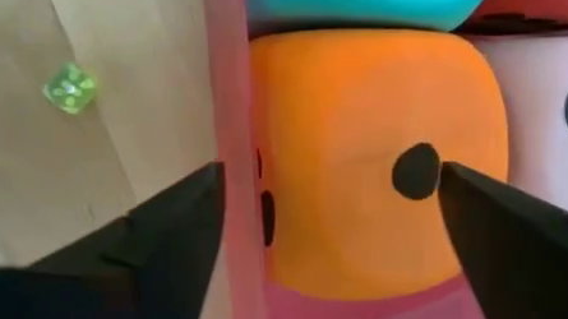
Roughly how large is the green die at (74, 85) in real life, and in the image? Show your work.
Actual span ≈ 1.4 cm
Edges: (56, 104), (86, 74)
Apparent span = sqrt((86 - 56)^2 + (104 - 74)^2) = 42 px
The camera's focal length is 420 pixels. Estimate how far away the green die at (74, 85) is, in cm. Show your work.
Distance = focal length * actual span / apparent span = 420 * 1.4 / 42 = 14.0 cm
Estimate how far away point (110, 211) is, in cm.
15.4
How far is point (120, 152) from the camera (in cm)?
15.3
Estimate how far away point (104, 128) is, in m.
0.150
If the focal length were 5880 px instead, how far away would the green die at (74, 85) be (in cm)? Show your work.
Distance = focal length * actual span / apparent span = 5880 * 1.4 / 42 = 196.0 cm
